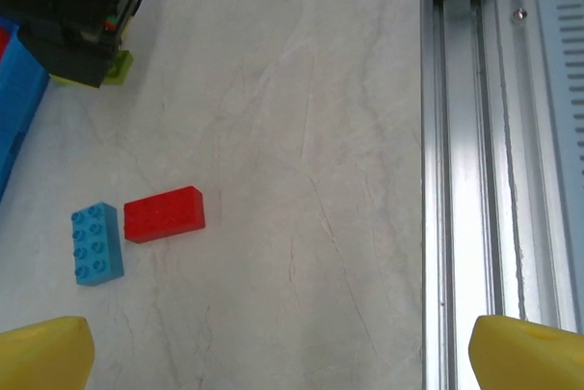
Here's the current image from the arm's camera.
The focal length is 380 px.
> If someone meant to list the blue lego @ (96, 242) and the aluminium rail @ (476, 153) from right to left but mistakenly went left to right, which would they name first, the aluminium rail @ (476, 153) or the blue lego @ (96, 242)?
The blue lego
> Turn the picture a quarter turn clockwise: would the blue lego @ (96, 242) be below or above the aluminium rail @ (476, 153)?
Above
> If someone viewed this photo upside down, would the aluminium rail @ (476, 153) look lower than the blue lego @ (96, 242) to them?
Yes
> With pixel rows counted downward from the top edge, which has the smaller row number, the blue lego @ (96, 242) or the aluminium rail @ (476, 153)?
The aluminium rail
